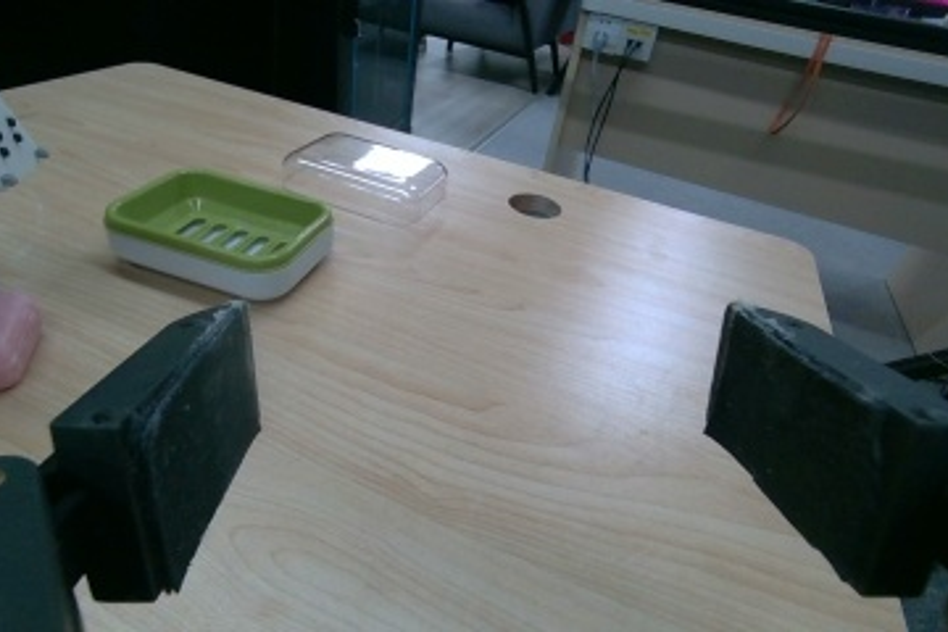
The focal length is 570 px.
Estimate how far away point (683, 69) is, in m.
1.405
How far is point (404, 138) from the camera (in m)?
0.637
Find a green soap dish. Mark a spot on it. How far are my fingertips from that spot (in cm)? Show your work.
Where the fingertips would meet: pixel (497, 348), depth ≈ 11.2 cm
Green soap dish: pixel (217, 214), depth ≈ 41.5 cm
Forward = object depth - fingertip depth = 41.5 - 11.2 = 30.3 cm
Right of the fingertips ≈ -17.9 cm
Down from the fingertips ≈ -8.0 cm
Distance = sqrt(forward^2 + right^2 + down^2) = sqrt(30.3^2 + (-17.9)^2 + (-8.0)^2) = 36.1 cm
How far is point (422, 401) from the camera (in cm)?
31.0
